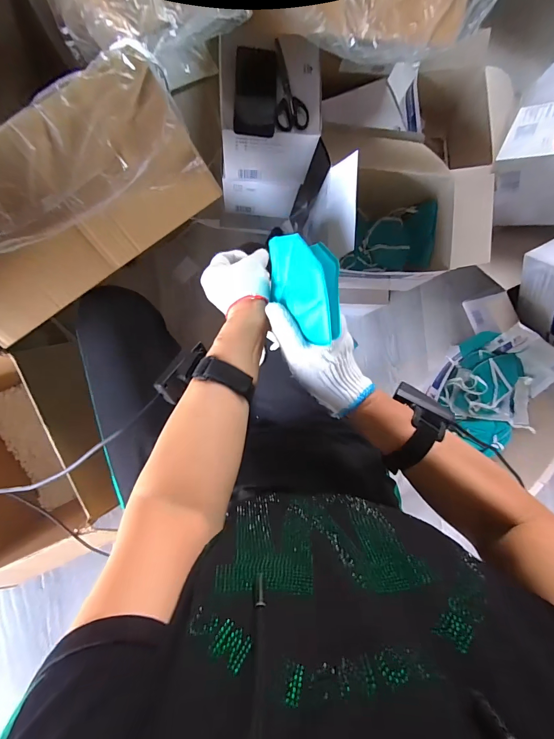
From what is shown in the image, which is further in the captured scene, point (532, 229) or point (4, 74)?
point (532, 229)

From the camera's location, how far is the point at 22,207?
426mm

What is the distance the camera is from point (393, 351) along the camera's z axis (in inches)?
42.62

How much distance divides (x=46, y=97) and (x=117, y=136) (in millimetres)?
82

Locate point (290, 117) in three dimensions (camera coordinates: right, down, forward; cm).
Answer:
(2.6, -48.8, 65.1)

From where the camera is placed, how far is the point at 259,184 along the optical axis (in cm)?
84.7

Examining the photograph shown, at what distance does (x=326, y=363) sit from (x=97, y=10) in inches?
20.69

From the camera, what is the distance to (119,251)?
1.605 feet

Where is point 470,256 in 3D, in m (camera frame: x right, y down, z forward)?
(0.396, -0.231, 0.688)

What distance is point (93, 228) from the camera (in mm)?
463

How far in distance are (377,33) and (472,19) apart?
0.18 meters

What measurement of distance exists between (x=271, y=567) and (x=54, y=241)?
1.579 ft

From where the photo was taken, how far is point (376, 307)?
1.06m

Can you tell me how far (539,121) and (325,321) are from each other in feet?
3.52

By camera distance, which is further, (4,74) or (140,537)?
(4,74)

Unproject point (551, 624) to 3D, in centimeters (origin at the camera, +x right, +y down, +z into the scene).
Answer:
(15.6, 14.5, 19.1)

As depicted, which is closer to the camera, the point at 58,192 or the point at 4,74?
the point at 58,192

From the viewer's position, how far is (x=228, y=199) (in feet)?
3.02

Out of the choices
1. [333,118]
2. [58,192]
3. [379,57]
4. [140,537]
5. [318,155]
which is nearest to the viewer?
[140,537]

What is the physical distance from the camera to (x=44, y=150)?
420 mm

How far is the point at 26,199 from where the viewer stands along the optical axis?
424mm

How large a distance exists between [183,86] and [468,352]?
3.674ft

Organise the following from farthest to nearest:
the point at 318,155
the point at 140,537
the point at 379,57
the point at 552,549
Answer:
the point at 318,155 > the point at 379,57 > the point at 552,549 > the point at 140,537
